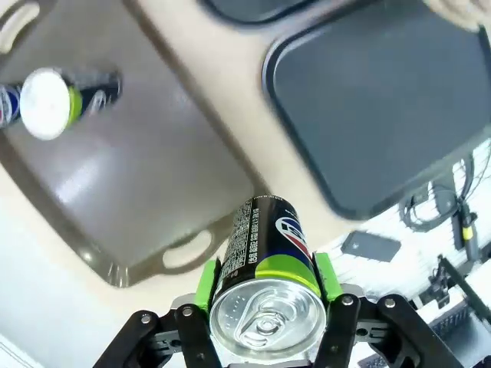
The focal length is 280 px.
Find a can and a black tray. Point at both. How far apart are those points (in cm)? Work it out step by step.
Can: at (268, 312), depth ≈ 10.7 cm
Black tray: at (379, 91), depth ≈ 29.3 cm
Gap across the image ≈ 22.4 cm
Depth gap = 29.3 - 10.7 = 18.6 cm
Straight-line distance = √(gap across the image² + depth gap²) = √(22.4² + 18.6²) = 29.1 cm
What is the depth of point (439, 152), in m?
0.333
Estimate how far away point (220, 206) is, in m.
0.349
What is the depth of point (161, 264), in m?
0.375
